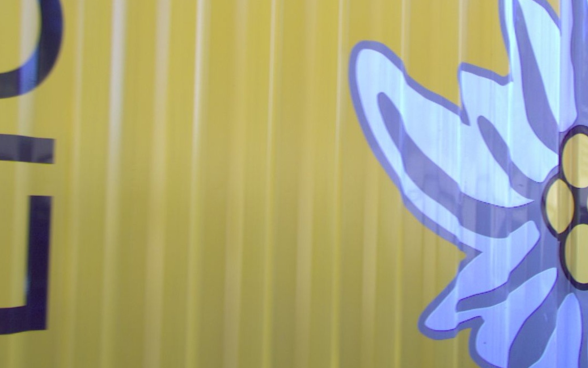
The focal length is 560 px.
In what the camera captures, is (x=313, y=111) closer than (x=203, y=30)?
Yes

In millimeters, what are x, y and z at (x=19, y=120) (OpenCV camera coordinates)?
(-627, -140, 1320)

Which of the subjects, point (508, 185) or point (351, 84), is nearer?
point (351, 84)

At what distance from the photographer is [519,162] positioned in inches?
80.3

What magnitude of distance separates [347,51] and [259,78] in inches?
13.5

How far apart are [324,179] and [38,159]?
0.76m

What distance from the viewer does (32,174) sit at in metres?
1.36

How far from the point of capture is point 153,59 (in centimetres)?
145

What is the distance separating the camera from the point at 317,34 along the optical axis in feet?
5.77

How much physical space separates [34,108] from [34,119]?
0.04 metres

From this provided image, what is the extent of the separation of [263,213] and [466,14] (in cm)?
106

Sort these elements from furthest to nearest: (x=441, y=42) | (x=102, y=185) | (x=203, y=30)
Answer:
(x=441, y=42)
(x=203, y=30)
(x=102, y=185)

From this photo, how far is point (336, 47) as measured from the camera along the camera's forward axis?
1.59 m

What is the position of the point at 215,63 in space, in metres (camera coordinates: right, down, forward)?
(-0.21, -0.31, 1.49)

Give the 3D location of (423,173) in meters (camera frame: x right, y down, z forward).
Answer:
(0.42, -0.03, 1.80)

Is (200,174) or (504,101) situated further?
(504,101)

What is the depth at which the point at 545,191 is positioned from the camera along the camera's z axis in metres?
2.01

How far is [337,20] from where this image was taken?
1664 millimetres

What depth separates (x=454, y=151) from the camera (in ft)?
6.12

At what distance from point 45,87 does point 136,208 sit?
1.32 ft

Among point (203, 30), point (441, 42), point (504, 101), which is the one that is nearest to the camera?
point (203, 30)

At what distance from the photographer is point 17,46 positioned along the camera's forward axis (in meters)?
1.30

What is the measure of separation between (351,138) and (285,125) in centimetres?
23
